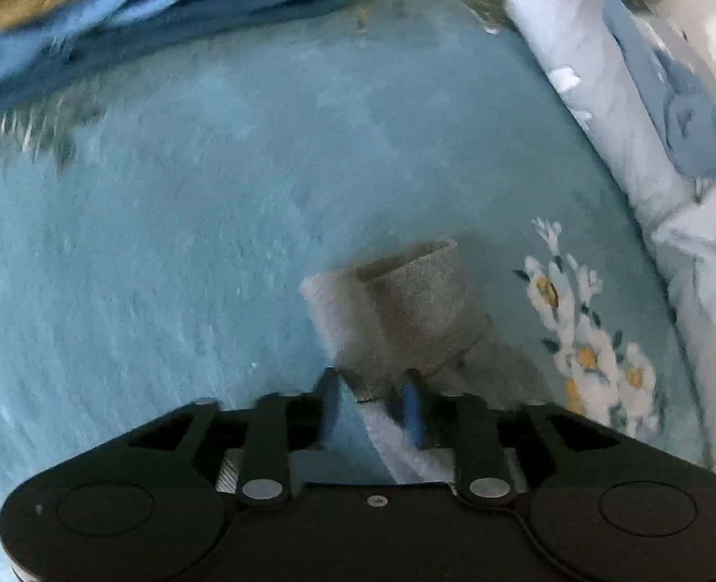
What distance separates pixel 495,9 from the camera in cm?
=> 32.5
Determine whether pixel 286,358 or pixel 432,122 is closer to the camera.
=> pixel 286,358
Kindly provide the distance between pixel 471,3 and pixel 432,122. [cm]
=> 20.2
